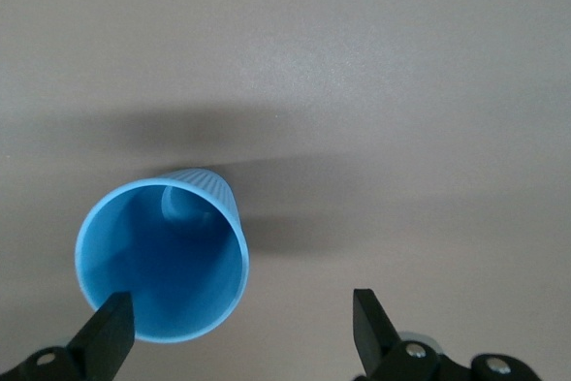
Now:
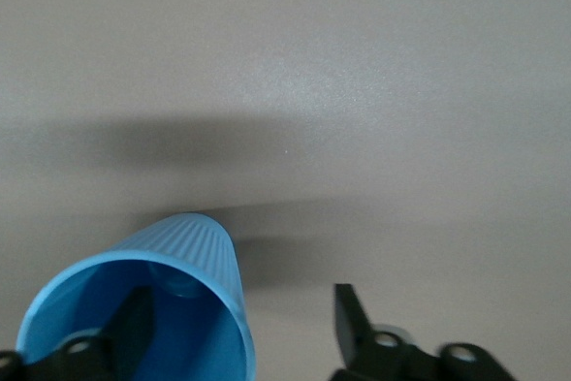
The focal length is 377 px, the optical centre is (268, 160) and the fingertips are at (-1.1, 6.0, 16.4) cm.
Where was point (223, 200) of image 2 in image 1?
[226, 158]
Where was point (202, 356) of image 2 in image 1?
[211, 273]
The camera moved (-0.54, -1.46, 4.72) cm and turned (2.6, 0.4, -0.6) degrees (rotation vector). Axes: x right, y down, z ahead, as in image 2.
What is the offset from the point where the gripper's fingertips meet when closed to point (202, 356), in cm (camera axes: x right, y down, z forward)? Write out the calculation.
Match in image 1: (211, 273)
Lens distortion: small
Corrected for the turn = (211, 273) rotated by (-2.6, -0.4, 0.6) degrees = (206, 291)
Disparity in y = 291 - 356 = -65 px
Pixels from centre = 291 - 160 = 131 px
Depth = (focal length × move down - pixels from centre × move ahead) / disparity = (377 × (-1.46) - 131 × 4.72) / (-65) = (-550.42 - 618.32) / (-65) = -1168.74 / (-65) = 18.0 cm
Right of the camera ≈ -3.2 cm
Down from the camera ≈ 9.5 cm
From the fingertips = (right, down, depth) - fingertips = (-3.2, 9.5, 18.0) - (-1.1, 6.0, 16.4) = (-2.1, 3.5, 1.6) cm
Is that point where the fingertips would close? no
